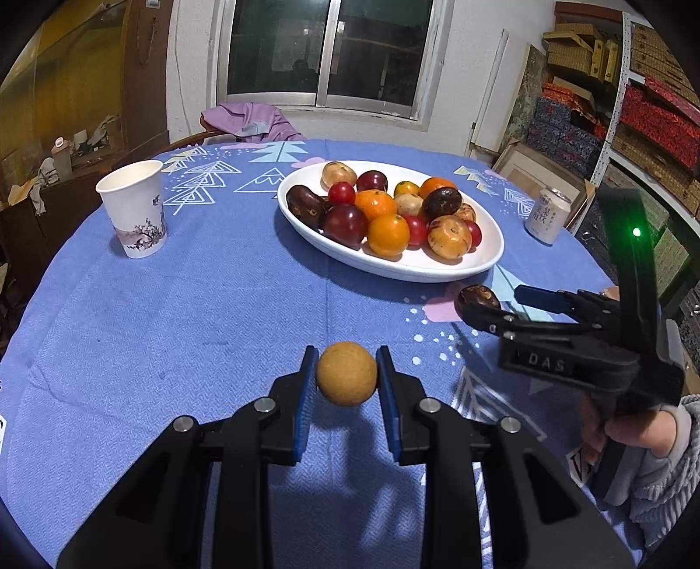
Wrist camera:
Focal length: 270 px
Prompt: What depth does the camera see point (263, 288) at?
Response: 20.9 cm

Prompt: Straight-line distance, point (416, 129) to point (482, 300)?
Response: 139.5 cm

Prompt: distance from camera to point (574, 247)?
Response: 38.6 cm

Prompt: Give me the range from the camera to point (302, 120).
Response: 115.1 cm

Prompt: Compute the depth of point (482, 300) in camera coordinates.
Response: 20.2 cm

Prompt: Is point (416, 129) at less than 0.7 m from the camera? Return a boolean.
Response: false

